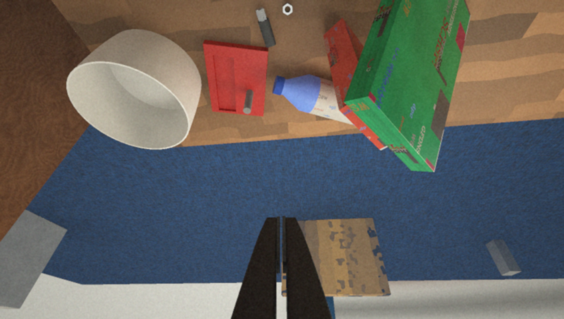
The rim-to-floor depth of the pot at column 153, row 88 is 10.2 centimetres.
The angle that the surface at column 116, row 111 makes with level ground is 88°.
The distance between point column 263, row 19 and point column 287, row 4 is 3.9 centimetres.
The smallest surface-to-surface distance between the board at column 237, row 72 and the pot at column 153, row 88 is 1.4 centimetres.
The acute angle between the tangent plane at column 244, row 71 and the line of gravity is 90°.
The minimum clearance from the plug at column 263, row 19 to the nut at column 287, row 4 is 2.2 centimetres.
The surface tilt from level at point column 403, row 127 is 59°.
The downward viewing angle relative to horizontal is 39°.
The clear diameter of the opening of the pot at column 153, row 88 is 16.0 centimetres.
